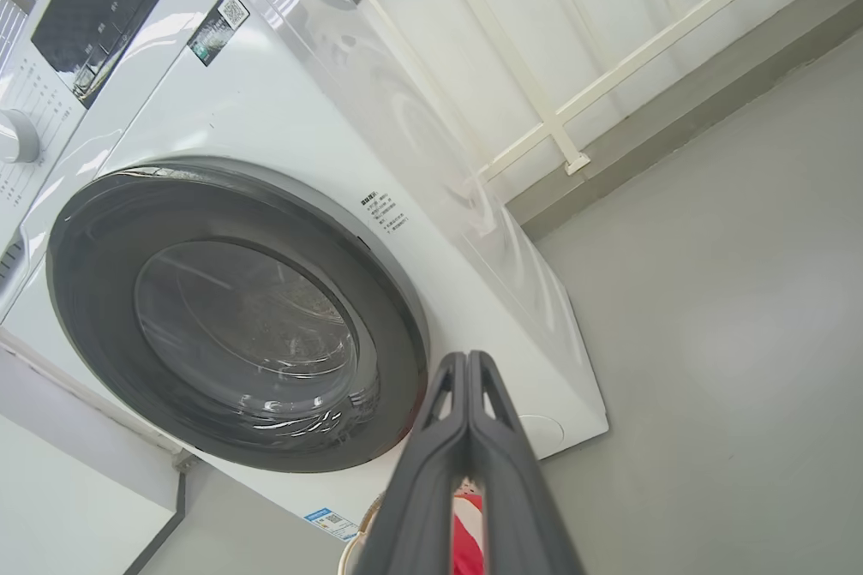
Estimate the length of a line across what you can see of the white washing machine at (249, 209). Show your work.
Physical size: about 84.1 cm
Edges: (7, 64), (607, 425)
Apparent size = sqrt((607 - 7)^2 + (425 - 64)^2) = 700 px
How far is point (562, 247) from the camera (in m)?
1.195
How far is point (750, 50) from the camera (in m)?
1.078
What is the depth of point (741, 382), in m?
0.583
